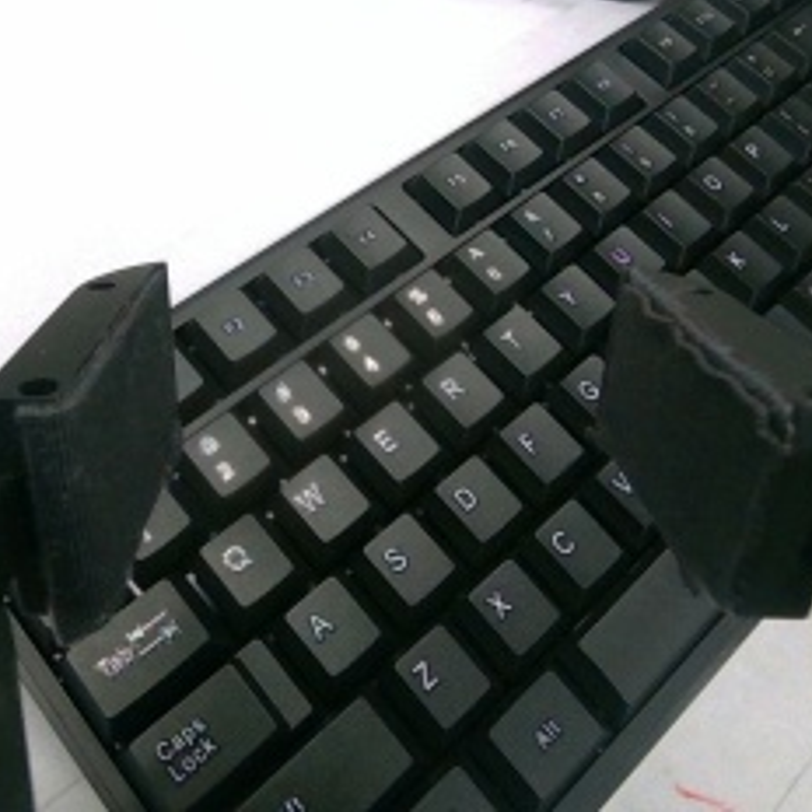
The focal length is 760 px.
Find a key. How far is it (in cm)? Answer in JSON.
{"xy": [141, 659], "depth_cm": 13.1}
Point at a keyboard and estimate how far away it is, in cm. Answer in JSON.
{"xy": [414, 635], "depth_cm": 14.1}
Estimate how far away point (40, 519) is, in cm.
7.8
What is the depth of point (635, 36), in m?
0.213
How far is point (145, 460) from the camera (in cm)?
9.8
